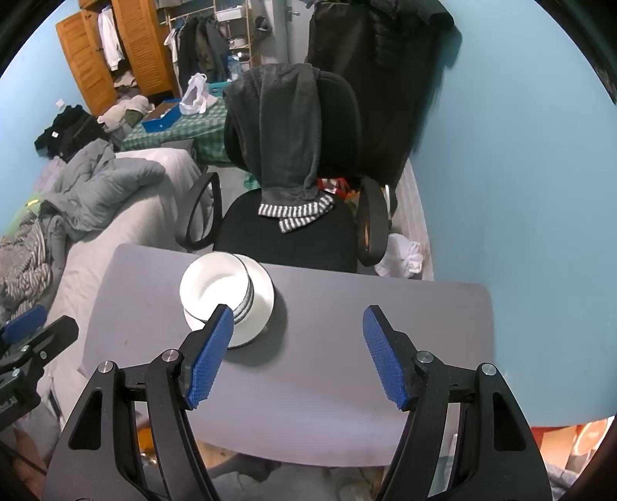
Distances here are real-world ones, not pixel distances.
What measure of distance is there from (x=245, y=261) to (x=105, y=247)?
0.84 meters

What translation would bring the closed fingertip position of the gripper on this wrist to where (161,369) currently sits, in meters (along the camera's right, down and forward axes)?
(-0.050, 0.007, -0.062)

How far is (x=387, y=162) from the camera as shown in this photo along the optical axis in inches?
41.16

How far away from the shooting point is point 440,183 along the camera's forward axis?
0.70 metres

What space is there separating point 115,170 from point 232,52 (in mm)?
1472

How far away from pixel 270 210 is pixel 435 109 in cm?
73.5

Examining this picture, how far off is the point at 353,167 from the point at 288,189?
0.23 meters

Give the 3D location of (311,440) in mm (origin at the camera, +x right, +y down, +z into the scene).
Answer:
(23, 329, 312)

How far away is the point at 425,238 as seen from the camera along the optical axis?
2.699ft

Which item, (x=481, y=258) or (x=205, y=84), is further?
(x=205, y=84)

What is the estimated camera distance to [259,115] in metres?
0.62

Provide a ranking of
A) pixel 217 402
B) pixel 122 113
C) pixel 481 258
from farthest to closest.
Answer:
pixel 122 113, pixel 481 258, pixel 217 402

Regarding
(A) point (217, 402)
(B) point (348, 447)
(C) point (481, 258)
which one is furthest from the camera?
(C) point (481, 258)

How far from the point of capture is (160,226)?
97.8 centimetres

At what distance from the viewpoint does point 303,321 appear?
0.42 metres

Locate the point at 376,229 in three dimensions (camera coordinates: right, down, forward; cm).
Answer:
(19.5, -5.1, 57.3)

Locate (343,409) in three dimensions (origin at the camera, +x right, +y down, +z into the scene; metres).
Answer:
(0.078, 0.276, 0.339)

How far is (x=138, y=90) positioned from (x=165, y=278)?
2.42m

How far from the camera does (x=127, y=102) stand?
1379mm

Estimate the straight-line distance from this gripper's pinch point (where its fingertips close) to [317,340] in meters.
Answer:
0.30

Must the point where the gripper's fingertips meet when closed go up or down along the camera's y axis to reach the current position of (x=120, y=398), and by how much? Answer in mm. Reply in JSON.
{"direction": "down", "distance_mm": 18}

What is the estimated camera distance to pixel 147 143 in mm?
1351

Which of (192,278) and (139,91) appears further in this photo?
(139,91)

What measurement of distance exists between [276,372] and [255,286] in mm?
157

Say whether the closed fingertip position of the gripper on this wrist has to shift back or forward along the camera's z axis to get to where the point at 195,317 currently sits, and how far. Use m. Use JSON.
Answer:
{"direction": "forward", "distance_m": 0.176}

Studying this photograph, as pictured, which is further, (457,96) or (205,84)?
(205,84)

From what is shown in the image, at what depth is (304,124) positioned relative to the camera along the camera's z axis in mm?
642
